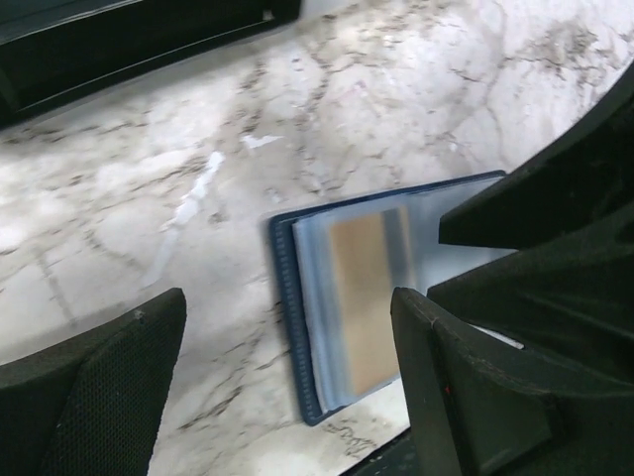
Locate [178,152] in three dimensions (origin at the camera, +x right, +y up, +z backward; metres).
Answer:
(-0.056, 0.035, -0.173)

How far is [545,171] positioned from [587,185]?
0.061 feet

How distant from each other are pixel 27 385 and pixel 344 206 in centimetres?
15.9

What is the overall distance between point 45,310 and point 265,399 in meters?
0.101

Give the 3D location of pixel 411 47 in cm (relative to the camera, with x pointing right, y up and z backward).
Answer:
(5.3, 10.6, -24.1)

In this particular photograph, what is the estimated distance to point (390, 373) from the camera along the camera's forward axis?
0.227 metres

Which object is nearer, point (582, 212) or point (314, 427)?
point (582, 212)

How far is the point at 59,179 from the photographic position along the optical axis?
151 mm

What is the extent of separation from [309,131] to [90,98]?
0.101 m

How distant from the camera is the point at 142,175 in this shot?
0.166 metres

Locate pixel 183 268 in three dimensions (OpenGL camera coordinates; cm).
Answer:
(-5.5, -1.2, -17.6)

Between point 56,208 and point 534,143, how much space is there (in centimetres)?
29.9

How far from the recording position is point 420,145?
24.7 cm

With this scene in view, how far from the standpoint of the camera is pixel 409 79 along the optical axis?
0.241m

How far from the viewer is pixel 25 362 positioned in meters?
0.082

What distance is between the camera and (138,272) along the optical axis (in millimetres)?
166

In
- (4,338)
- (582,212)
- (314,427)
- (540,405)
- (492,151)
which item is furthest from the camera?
(492,151)

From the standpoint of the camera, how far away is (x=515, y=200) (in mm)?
194

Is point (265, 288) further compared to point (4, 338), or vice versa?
point (265, 288)

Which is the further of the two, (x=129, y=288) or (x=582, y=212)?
(x=582, y=212)

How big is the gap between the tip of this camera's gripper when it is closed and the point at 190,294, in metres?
0.052

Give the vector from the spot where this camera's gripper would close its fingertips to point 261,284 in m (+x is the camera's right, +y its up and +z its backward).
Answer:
(-0.016, -0.001, -0.047)

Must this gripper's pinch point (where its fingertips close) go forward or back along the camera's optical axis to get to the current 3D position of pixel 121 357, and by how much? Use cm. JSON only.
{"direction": "back", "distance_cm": 5.4}

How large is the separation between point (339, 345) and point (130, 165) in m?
0.123

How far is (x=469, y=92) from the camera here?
26.8 centimetres

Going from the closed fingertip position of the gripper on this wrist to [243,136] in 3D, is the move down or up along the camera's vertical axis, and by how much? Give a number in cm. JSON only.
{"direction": "up", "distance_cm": 6.5}

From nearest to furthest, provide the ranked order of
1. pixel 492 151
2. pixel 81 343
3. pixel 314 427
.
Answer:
pixel 81 343, pixel 314 427, pixel 492 151
